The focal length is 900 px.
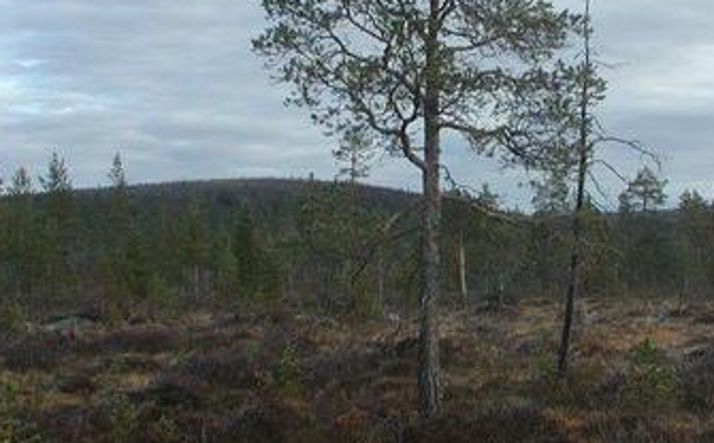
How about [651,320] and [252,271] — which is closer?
[651,320]

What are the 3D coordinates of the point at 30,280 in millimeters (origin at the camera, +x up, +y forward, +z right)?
(-3080, 48519, -16377)

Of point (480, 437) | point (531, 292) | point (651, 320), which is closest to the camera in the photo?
point (480, 437)

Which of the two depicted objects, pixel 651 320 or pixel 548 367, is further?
pixel 651 320

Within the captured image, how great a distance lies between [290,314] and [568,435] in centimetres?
2253

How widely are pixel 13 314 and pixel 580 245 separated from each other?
2351cm

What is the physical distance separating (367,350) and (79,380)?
6478mm

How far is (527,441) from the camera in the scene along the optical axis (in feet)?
39.4

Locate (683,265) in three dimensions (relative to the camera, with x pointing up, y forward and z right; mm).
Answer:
(-2943, 58742, 22161)

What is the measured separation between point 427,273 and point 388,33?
12.2 ft

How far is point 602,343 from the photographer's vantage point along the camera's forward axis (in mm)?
23320

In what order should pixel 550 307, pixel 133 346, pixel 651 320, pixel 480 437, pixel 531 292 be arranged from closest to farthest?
pixel 480 437 → pixel 133 346 → pixel 651 320 → pixel 550 307 → pixel 531 292

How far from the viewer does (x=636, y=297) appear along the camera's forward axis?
56.3 meters

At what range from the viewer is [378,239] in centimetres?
1426

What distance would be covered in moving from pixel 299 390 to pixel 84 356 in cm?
1027

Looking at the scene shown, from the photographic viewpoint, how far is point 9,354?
2601 centimetres

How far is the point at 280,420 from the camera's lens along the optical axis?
1462 cm

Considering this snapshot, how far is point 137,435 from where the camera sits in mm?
14328

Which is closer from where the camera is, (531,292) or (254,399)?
(254,399)

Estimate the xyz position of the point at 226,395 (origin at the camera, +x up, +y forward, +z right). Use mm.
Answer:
(-3284, 17261, -2400)

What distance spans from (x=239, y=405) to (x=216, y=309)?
2881 centimetres

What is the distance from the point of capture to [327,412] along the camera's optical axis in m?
15.5

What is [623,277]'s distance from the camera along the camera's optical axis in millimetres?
62296
